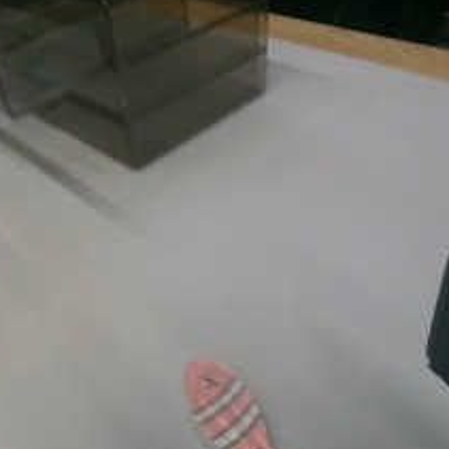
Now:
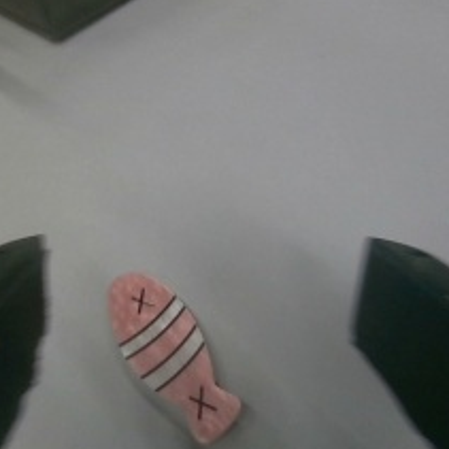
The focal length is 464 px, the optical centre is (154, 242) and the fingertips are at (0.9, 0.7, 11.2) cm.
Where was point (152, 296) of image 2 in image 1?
[218, 376]
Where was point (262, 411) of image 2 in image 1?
out of view
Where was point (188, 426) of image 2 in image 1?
out of view
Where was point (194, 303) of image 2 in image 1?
[252, 383]
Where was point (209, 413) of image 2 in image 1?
out of view
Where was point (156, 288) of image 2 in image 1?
[221, 370]
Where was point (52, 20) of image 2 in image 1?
[133, 151]
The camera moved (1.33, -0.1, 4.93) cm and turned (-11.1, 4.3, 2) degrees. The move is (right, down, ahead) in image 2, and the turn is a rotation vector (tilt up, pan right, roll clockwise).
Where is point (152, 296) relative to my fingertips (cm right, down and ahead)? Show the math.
Match in image 1: (218, 376)
Lens distortion: small
Without the rotation = (218, 376) rotated by (11.1, -4.3, -2) degrees = (184, 280)
Disparity in x = 184 − 152 = 32 px
Pixels from centre = 184 − 154 = 30 px
Depth = (focal length × move right − pixels from centre × move ahead) / disparity = (464 × 1.33 − 30 × 4.93) / 32 = (617.12 − 147.9) / 32 = 469.22 / 32 = 14.7 cm
Right of the camera = (x − centre x) × depth / focal length = (152 − 154) × 14.7 / 464 = -0.1 cm
Down from the camera = (y − centre y) × depth / focal length = (296 − 242) × 14.7 / 464 = 1.7 cm
From the fingertips = (right, down, depth) − fingertips = (-0.1, 1.7, 14.7) − (0.9, 0.7, 11.2) = (-1.0, 1.0, 3.5) cm
Between the fingers? no
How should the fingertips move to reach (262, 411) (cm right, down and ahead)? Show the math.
Match in image 1: out of view, so can't triangulate
Depth by eye ≈ 12.8 cm
Right of the camera = (x − centre x) × depth / focal length = (262 − 154) × 12.8 / 464 = 3.0 cm
Down from the camera = (y − centre y) × depth / focal length = (411 − 242) × 12.8 / 464 = 4.7 cm
From the fingertips = (right, down, depth) − fingertips = (3.0, 4.7, 12.8) − (0.9, 0.7, 11.2) = (2.1, 4.0, 1.6) cm
Between the fingers? no
